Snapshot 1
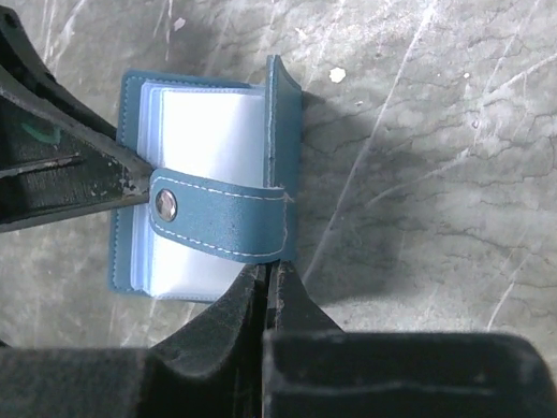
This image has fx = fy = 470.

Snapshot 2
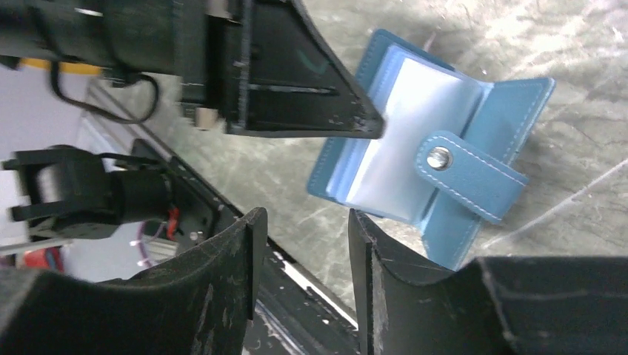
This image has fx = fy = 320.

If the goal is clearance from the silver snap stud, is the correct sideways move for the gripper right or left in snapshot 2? Left.
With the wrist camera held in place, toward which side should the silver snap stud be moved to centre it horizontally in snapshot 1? Right.
